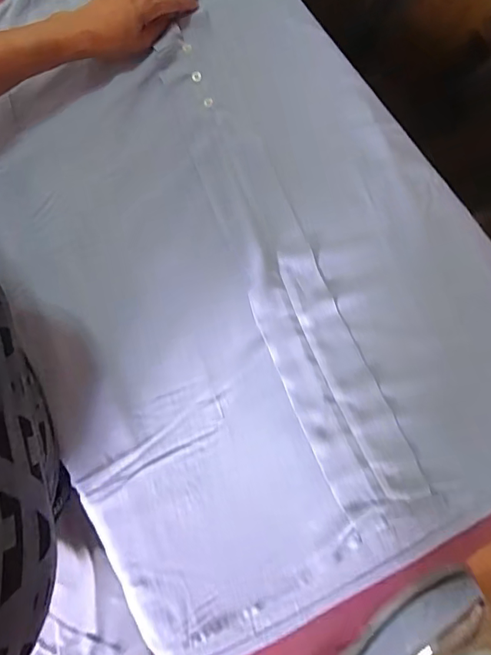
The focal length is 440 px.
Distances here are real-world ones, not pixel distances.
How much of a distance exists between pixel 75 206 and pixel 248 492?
310mm

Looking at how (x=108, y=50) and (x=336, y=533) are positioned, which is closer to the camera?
(x=108, y=50)

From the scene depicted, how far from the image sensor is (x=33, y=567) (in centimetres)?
26.1

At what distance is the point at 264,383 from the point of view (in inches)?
18.01

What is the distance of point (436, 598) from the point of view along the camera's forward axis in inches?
16.49

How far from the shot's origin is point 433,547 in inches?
18.91

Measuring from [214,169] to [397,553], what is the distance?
379 millimetres

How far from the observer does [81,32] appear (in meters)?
0.35

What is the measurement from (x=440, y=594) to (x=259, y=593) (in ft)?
0.46

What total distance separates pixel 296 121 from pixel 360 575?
0.42 m

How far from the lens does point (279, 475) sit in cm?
46.4

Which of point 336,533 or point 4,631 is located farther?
point 336,533

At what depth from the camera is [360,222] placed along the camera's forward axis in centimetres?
46.3

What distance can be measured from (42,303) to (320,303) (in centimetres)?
27.1

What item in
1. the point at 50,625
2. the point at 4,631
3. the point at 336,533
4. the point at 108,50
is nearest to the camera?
the point at 4,631

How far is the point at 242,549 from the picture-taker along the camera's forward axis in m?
0.46

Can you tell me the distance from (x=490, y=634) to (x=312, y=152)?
40.0cm

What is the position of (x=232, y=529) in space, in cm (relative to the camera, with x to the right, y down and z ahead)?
(-1.9, 15.7, 46.2)

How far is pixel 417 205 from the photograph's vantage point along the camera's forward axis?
0.47 m

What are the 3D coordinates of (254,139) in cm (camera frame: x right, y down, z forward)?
(0.8, -21.0, 44.5)

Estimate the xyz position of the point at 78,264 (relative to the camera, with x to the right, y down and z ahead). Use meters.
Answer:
(-0.169, -0.070, 0.423)

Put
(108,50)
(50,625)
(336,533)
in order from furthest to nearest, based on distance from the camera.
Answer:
(50,625)
(336,533)
(108,50)
